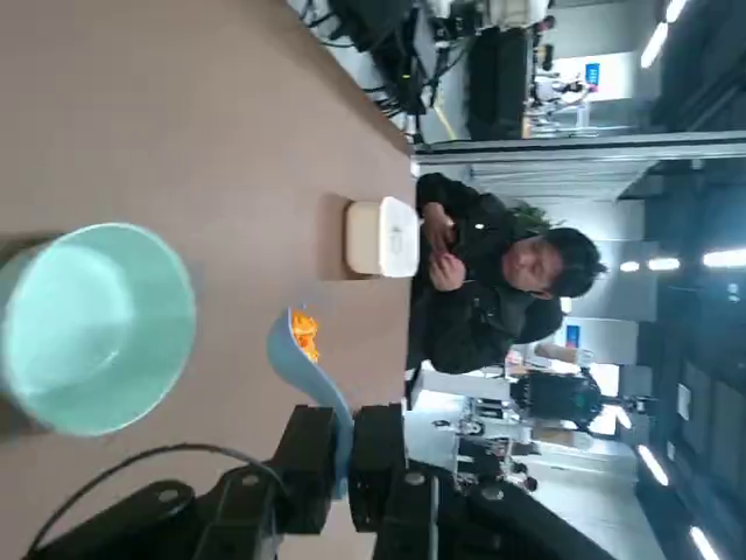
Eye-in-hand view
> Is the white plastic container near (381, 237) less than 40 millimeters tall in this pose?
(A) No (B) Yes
A
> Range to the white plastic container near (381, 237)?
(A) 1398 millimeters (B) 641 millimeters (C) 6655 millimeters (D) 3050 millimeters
B
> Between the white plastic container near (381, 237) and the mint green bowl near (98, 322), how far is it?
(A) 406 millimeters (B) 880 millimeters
A
